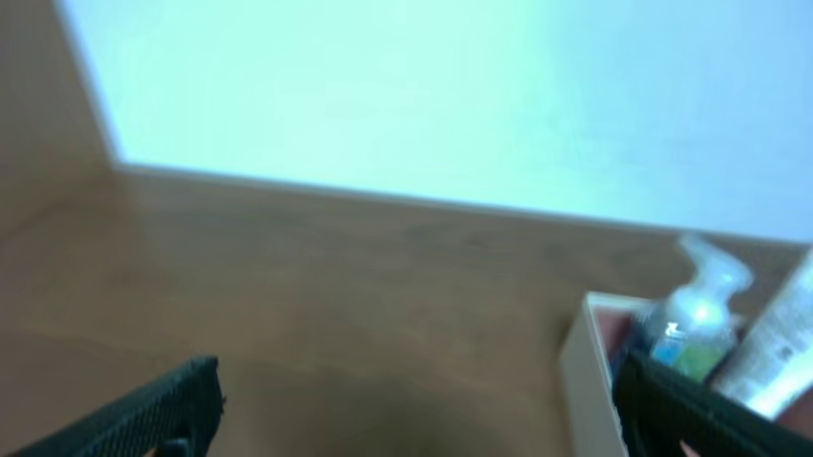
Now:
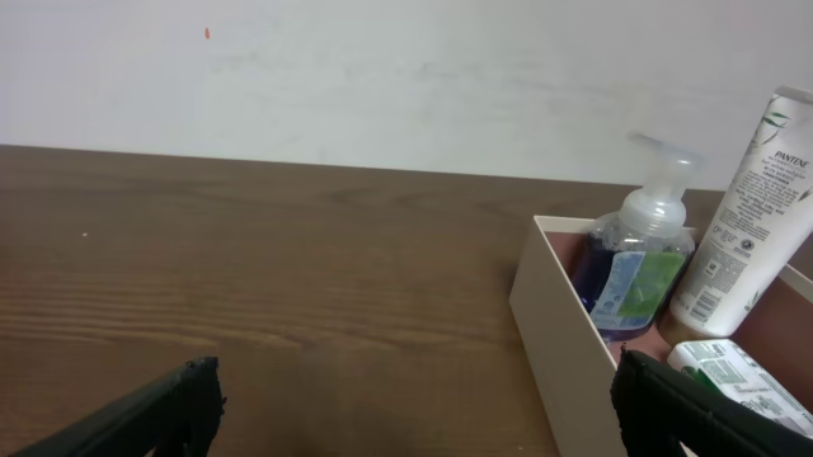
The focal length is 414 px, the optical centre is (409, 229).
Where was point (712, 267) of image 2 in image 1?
[752, 361]
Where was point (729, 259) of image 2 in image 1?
[769, 359]
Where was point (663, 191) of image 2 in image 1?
[707, 294]
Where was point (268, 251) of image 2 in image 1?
[355, 289]
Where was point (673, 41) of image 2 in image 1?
[759, 100]
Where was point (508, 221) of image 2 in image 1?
[568, 270]
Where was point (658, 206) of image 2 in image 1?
[701, 307]
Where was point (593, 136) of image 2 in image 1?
[664, 186]
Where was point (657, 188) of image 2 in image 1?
[701, 291]
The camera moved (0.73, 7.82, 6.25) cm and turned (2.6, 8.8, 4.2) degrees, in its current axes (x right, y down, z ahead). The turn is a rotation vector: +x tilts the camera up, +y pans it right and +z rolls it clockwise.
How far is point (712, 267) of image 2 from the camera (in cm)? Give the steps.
In image 1: (752, 361)
Lens distortion: small
With the camera's turn undone = (752, 361) rotated by (-2.6, -8.8, -4.2) degrees = (668, 346)
Parallax in y = 346 - 267 = 79 px
Pixels from centre = 346 - 229 = 117 px
Depth = (focal length · move down - pixels from centre · move ahead) / parallax = (414 · 7.82 - 117 · 6.25) / 79 = (3237.48 - 731.25) / 79 = 2506.23 / 79 = 31.7 cm
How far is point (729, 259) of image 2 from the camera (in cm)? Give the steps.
In image 1: (769, 359)
Lens distortion: small
With the camera's turn undone = (769, 359) rotated by (-2.6, -8.8, -4.2) degrees = (681, 342)
Parallax in y = 342 - 259 = 83 px
Pixels from centre = 342 - 229 = 113 px
Depth = (focal length · move down - pixels from centre · move ahead) / parallax = (414 · 7.82 - 113 · 6.25) / 83 = (3237.48 - 706.25) / 83 = 2531.23 / 83 = 30.5 cm
